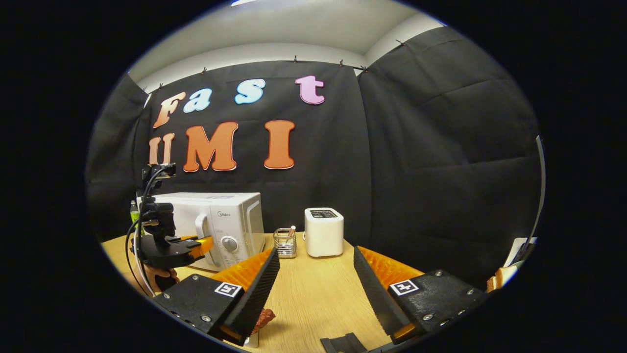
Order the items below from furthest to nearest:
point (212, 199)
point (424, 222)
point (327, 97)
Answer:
1. point (327, 97)
2. point (424, 222)
3. point (212, 199)

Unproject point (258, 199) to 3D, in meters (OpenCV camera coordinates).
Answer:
(-0.201, 0.078, 0.532)

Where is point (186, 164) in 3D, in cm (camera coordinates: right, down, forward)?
(-73.0, -10.2, 66.9)

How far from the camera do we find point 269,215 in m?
0.771

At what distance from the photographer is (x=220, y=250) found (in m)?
0.303

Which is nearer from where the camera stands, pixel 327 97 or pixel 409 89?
pixel 409 89

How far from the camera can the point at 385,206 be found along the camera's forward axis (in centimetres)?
75.2

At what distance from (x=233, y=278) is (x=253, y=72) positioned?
3.874 ft

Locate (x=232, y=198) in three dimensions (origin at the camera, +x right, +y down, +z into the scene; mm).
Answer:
(-232, 56, 397)

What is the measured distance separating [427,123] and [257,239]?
2.858 feet

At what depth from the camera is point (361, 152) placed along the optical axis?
870 mm

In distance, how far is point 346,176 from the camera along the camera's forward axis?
845 millimetres

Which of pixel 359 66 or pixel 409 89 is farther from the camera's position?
pixel 359 66

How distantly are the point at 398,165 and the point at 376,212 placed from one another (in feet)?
1.011

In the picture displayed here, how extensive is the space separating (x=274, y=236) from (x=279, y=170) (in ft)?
1.379

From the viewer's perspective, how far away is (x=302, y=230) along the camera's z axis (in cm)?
80.0

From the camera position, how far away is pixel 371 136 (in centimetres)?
87.7

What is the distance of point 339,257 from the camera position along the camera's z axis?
449 millimetres

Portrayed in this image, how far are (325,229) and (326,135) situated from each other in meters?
0.603

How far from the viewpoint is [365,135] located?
0.884m

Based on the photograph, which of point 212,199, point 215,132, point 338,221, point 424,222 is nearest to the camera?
point 212,199

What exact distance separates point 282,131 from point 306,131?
131 millimetres
